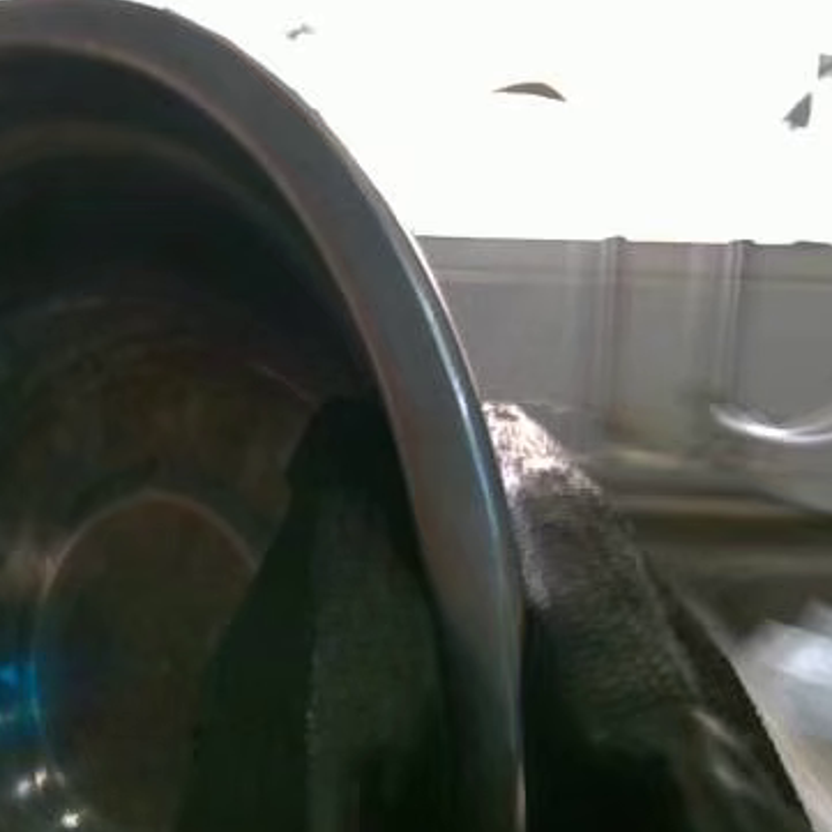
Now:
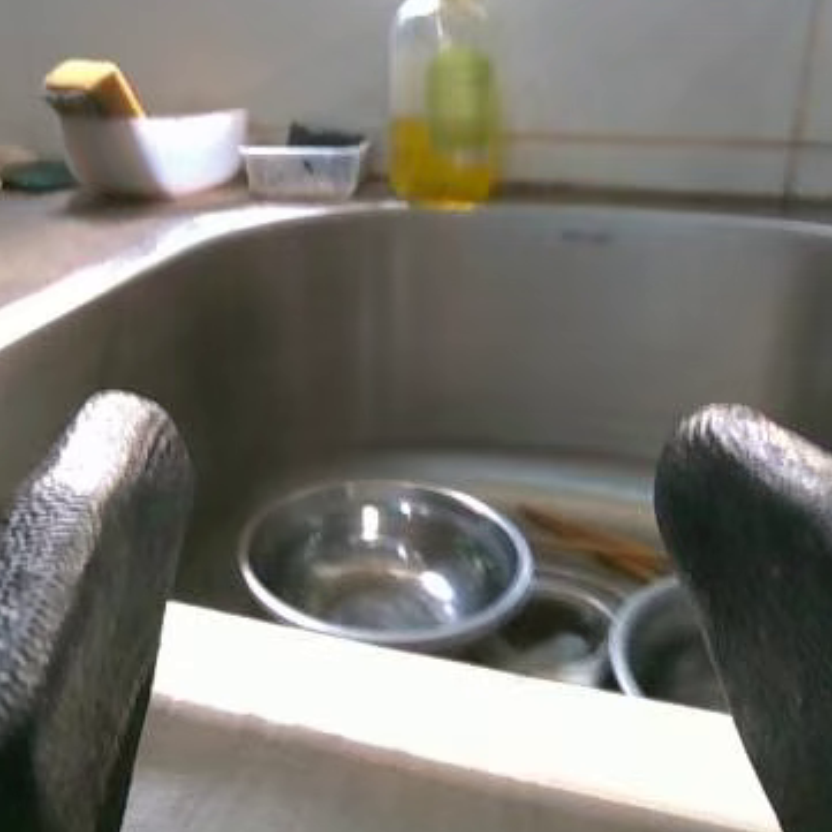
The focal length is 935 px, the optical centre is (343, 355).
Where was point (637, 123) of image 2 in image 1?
hidden
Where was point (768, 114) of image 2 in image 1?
hidden
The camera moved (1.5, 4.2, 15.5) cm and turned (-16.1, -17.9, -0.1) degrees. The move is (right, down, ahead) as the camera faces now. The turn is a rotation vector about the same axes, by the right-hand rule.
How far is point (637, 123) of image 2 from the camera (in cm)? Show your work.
Match in image 1: hidden, so can't triangulate
Depth by eye ≈ 61.6 cm
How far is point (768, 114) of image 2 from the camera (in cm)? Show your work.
Match in image 1: hidden, so can't triangulate
Depth by eye ≈ 59.0 cm
